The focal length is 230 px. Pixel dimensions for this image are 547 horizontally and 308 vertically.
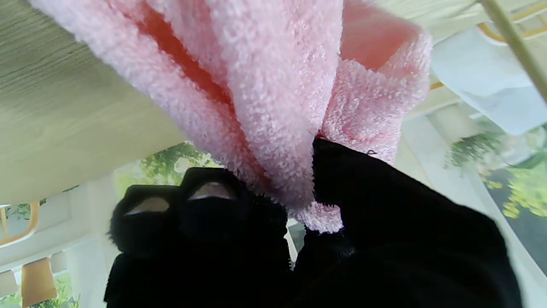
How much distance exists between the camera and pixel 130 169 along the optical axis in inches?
18.40

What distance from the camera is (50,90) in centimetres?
21.2

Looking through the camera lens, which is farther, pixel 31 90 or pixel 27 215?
pixel 27 215

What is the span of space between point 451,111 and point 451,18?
0.193 metres

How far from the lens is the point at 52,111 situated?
23.8 cm

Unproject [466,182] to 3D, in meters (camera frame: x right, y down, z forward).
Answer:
(0.363, 0.049, 0.416)

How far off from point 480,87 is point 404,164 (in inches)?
8.67

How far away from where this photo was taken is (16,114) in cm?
22.4

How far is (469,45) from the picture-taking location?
0.451 meters

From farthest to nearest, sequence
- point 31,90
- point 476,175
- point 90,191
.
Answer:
1. point 90,191
2. point 476,175
3. point 31,90

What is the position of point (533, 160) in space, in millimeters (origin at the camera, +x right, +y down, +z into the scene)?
(480, 8, 407)

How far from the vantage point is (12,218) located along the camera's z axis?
0.454 m

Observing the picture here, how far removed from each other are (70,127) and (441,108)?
60.5 cm

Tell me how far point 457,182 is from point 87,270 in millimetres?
707

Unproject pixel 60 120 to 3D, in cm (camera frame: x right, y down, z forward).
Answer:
(-22.7, -3.9, 25.8)

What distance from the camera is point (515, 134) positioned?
418 mm

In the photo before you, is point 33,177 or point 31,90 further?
point 33,177

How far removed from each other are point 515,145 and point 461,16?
0.261 meters

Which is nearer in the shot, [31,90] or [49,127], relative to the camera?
[31,90]

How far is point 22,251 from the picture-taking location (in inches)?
17.42

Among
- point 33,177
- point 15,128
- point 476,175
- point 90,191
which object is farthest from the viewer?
point 90,191

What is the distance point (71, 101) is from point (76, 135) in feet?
0.273

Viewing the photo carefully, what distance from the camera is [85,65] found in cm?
20.0
